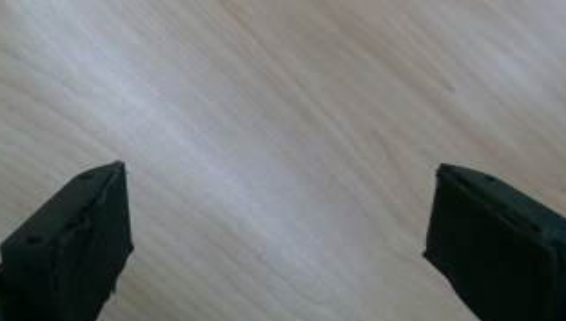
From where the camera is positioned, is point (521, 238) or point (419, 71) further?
point (419, 71)

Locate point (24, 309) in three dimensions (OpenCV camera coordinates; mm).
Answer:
(-43, 25, 61)

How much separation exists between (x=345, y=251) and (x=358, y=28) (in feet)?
0.432

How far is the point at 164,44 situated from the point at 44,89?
0.210 ft

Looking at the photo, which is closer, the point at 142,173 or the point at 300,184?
the point at 142,173

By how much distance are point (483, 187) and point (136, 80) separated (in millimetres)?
168

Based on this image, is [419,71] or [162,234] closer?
[162,234]

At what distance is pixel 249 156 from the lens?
211mm

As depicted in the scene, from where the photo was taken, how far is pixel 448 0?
0.265m

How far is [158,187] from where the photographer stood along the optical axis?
19.4cm

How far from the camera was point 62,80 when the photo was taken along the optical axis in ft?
0.608

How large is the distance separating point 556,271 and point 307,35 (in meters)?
0.190

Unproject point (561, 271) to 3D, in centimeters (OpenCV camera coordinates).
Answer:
(4.4, 1.7, 6.6)

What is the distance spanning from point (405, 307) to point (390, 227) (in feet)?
0.146

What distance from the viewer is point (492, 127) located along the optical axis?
262mm

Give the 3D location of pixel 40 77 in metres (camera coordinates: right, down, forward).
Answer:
(-0.119, -0.041, 0.182)

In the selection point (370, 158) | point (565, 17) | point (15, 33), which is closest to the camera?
point (15, 33)

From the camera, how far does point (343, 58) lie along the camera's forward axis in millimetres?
237

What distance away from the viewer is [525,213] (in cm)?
7.6

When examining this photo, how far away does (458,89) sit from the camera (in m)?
0.258

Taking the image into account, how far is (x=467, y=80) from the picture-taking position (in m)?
0.261

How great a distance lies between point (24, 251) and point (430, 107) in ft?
0.776

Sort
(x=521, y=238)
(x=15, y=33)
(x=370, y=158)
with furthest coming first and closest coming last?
(x=370, y=158) > (x=15, y=33) > (x=521, y=238)
